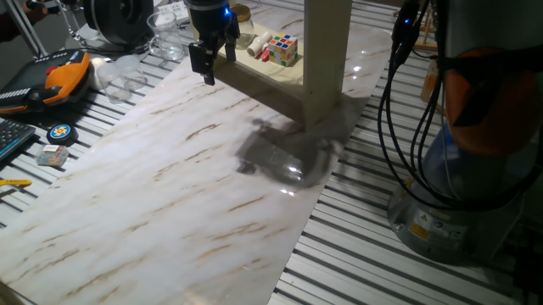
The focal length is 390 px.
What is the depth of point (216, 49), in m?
0.767
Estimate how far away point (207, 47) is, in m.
0.755
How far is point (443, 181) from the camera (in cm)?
67.2
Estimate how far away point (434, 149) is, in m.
0.694
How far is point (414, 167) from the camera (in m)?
0.733
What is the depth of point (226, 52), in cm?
85.6
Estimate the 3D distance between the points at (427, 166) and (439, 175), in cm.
2.8
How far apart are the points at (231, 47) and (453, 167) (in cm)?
50.2
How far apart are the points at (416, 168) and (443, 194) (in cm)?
7.2
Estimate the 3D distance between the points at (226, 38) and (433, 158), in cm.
45.8
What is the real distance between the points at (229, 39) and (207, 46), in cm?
6.8
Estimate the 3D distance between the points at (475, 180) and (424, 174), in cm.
8.2
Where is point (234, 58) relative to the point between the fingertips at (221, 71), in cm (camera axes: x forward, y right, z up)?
1.6, 2.8, 3.1
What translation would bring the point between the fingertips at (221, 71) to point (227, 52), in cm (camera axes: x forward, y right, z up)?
1.3, 1.3, 4.4
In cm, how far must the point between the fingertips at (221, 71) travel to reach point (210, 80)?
5.1
